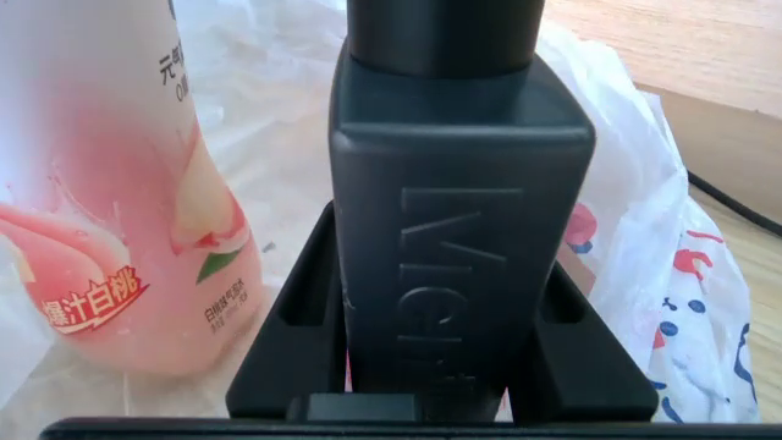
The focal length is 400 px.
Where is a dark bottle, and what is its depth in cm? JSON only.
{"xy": [462, 132], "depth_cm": 5.2}
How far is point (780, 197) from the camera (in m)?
0.244
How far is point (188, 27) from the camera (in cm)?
17.9
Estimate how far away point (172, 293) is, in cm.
12.2
